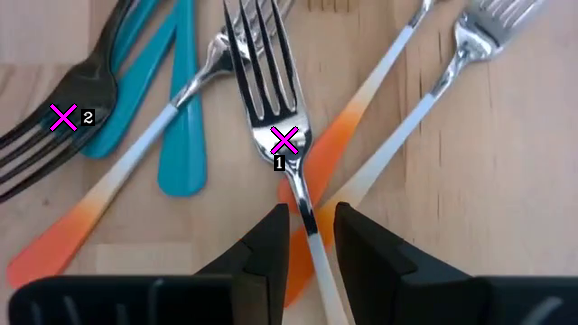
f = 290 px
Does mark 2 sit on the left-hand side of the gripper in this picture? Yes
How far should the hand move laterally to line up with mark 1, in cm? 1.2 cm left
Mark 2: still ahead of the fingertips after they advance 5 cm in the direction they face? No
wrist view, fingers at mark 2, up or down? Up
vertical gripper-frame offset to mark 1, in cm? 2.2 cm up
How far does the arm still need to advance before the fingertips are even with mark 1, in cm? About 2.3 cm
